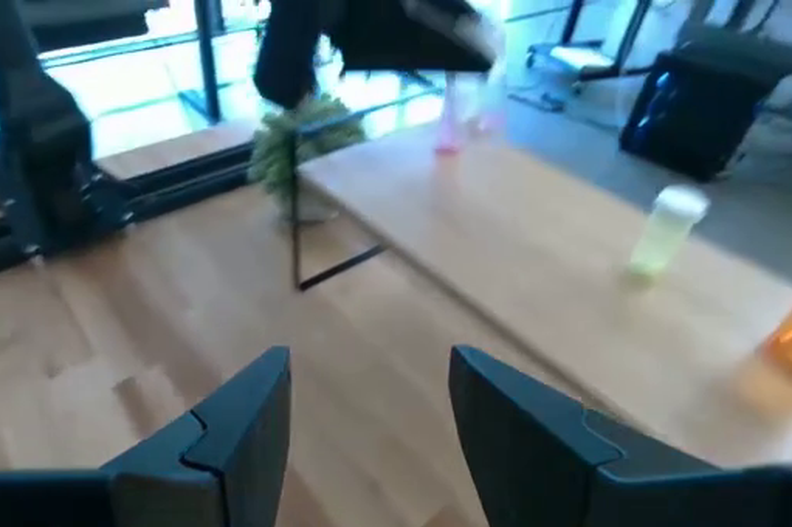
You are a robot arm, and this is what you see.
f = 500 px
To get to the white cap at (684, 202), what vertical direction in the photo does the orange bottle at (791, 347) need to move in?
up

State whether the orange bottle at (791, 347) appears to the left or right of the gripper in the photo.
right

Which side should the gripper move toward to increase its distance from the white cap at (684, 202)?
left

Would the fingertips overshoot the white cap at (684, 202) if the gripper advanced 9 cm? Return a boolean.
false

